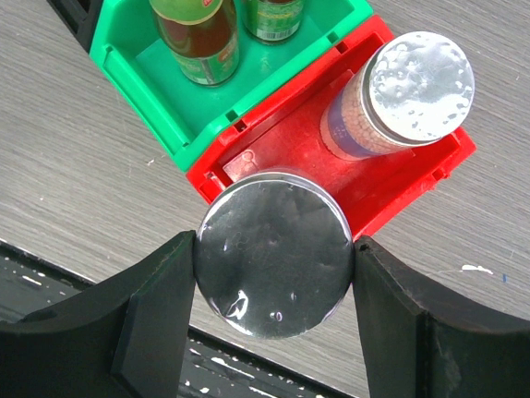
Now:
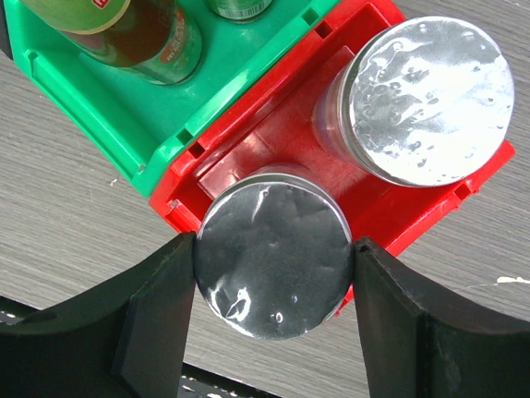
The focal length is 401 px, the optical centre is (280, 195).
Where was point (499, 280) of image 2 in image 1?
[463, 267]
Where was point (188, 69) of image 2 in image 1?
[228, 74]
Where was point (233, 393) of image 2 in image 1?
[234, 358]
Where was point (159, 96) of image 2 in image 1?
[198, 95]
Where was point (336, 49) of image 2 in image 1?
[342, 71]
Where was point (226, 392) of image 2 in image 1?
[229, 357]
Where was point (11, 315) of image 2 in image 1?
[41, 274]
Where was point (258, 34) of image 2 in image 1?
[283, 55]
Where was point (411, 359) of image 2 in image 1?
on the gripper
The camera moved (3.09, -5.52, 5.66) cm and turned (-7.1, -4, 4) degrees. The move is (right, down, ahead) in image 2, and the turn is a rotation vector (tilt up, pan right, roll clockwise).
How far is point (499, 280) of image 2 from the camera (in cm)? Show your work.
Same point in image 1: (463, 267)
Lens distortion: small
Corrected for the turn = (463, 267) rotated by (7.1, 4, -4) degrees = (498, 204)
Shift in y = 204 - 280 = -76 px
Pixels from centre = 204 - 195 = 9 px
Depth = (focal length * move down - pixels from centre * move ahead) / shift = (401 * (-5.52) - 9 * 5.66) / (-76) = (-2213.52 - 50.94) / (-76) = -2264.46 / (-76) = 29.8 cm
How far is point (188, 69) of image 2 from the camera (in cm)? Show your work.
Same point in image 1: (228, 74)
Lens distortion: small
Corrected for the turn = (228, 74) rotated by (7.1, 4, -4) degrees = (244, 22)
Shift in x = 244 - 188 = 56 px
Pixels from centre = 244 - 280 = -36 px
Depth = (focal length * move right - pixels from centre * move ahead) / shift = (401 * 3.09 - (-36) * 5.66) / 56 = (1239.09 - (-203.76)) / 56 = 1442.85 / 56 = 25.8 cm
